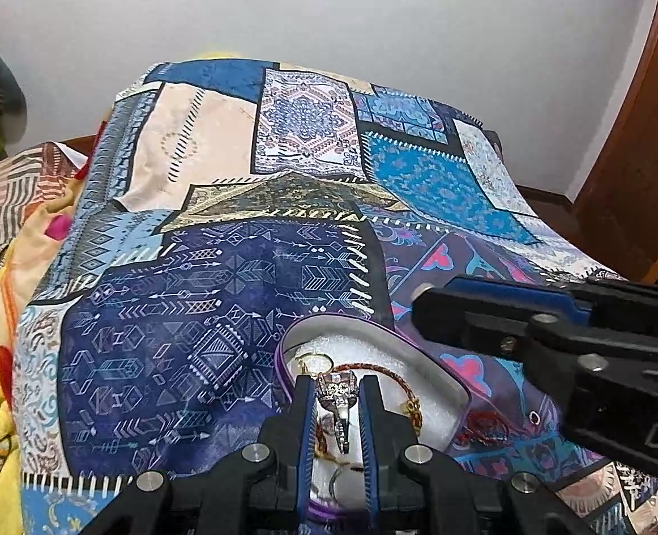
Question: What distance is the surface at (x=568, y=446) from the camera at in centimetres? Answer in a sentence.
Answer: The distance between the lens and the surface at (x=568, y=446) is 18.0 cm.

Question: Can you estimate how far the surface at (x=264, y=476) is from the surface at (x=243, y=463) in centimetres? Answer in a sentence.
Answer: Measured point to point, the surface at (x=243, y=463) and the surface at (x=264, y=476) are 0.6 cm apart.

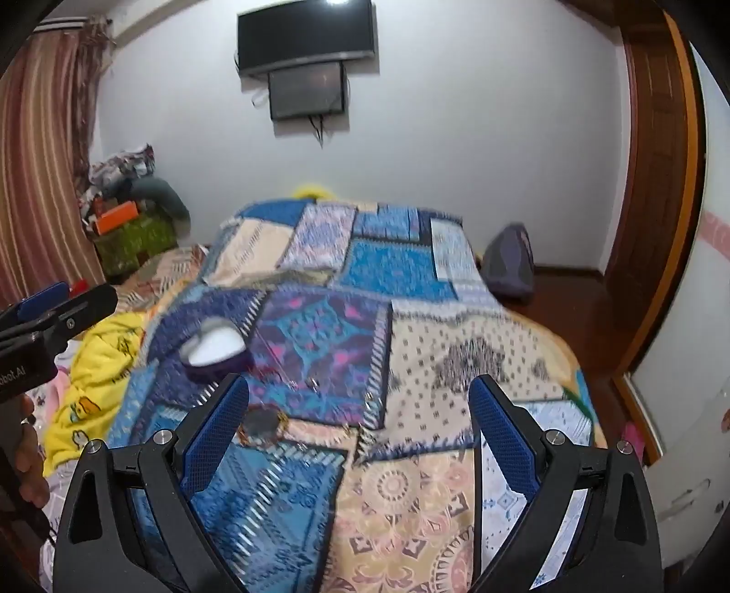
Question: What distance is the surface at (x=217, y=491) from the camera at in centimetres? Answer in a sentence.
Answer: The distance between the lens and the surface at (x=217, y=491) is 20.0 cm.

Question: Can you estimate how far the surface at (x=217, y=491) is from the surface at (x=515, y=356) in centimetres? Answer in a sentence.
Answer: Measured point to point, the surface at (x=515, y=356) and the surface at (x=217, y=491) are 37.3 cm apart.

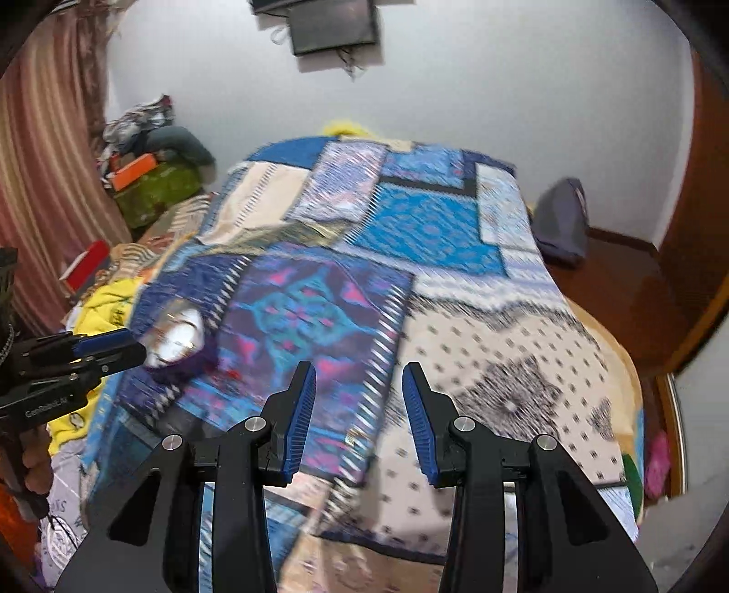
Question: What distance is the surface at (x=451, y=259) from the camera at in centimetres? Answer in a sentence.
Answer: The distance between the lens and the surface at (x=451, y=259) is 42.8 cm.

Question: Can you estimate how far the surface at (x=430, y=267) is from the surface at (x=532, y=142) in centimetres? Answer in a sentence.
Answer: Measured point to point, the surface at (x=532, y=142) and the surface at (x=430, y=267) are 122.7 cm apart.

